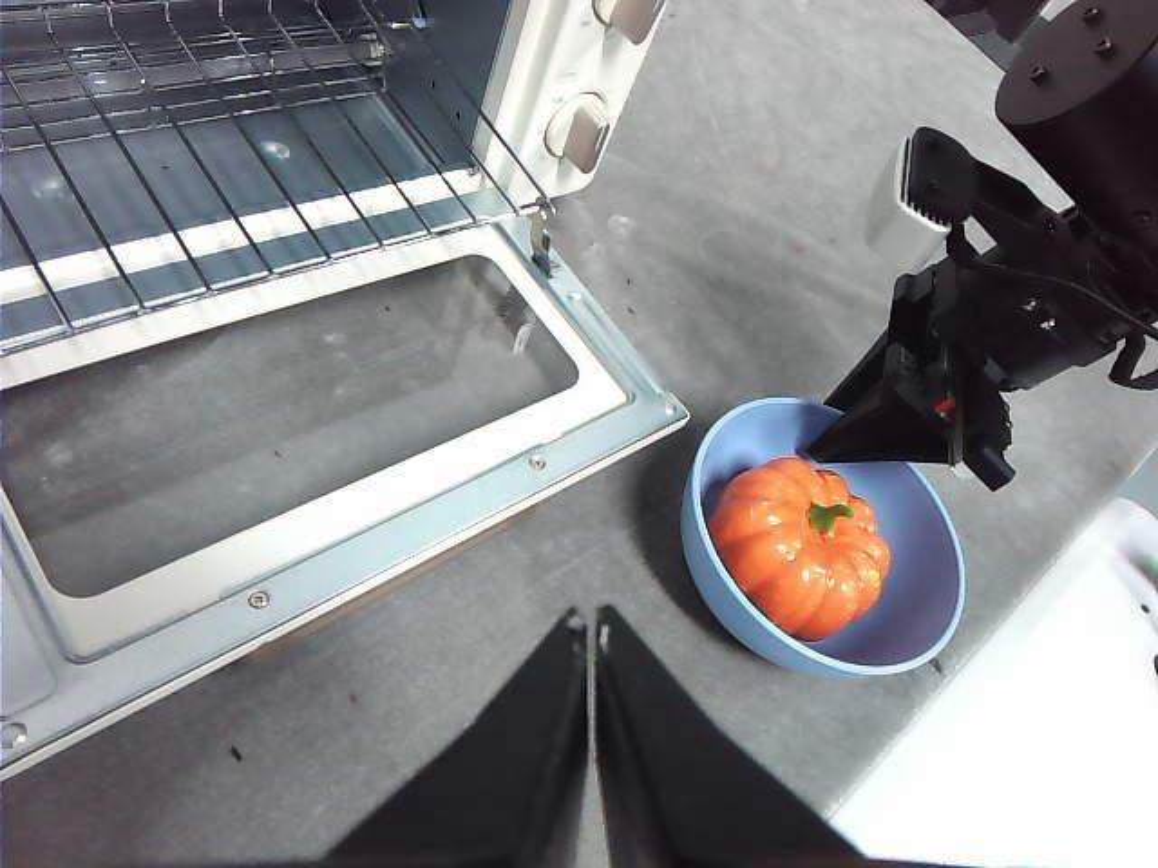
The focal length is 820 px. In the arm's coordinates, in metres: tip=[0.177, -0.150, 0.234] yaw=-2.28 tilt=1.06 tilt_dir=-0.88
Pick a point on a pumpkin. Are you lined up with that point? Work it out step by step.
Pumpkin: at (797, 545)
Where the gripper would land if lowered vertically: below the picture
Offset right in the picture ≈ 0.138 m
Offset up in the picture ≈ 0.129 m
Picture right, in the arm's axes = (cos(yaw), sin(yaw)) = (cos(-2.28), sin(-2.28)) = (-0.651, -0.759)
Picture up, in the arm's axes = (-sin(yaw), cos(yaw)) = (0.759, -0.651)
Move = offset right × picture right + offset up × picture up = 0.138 × (-0.651, -0.759) + 0.129 × (0.759, -0.651) = (0.008, -0.189) m
Goal = tip + move = (0.177, -0.150) + (0.008, -0.189) = (0.185, -0.339) m
Length of the move = √(0.008² + (-0.189)²) = 0.189 m
Lined up (within 0.02 m)? 0.189 ≥ 0.02, so no
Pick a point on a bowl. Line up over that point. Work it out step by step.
Bowl: at (923, 599)
Where the gripper would land if lowered vertically: below the picture
Offset right in the picture ≈ 0.214 m
Offset up in the picture ≈ 0.125 m
Picture right, in the arm's axes = (cos(yaw), sin(yaw)) = (cos(-2.28), sin(-2.28)) = (-0.651, -0.759)
Picture up, in the arm's axes = (-sin(yaw), cos(yaw)) = (0.759, -0.651)
Move = offset right × picture right + offset up × picture up = 0.214 × (-0.651, -0.759) + 0.125 × (0.759, -0.651) = (-0.044, -0.244) m
Goal = tip + move = (0.177, -0.150) + (-0.044, -0.244) = (0.133, -0.394) m
Length of the move = √((-0.044)² + (-0.244)²) = 0.248 m
Already lined up (within 0.02 m)? 0.248 ≥ 0.02, so no
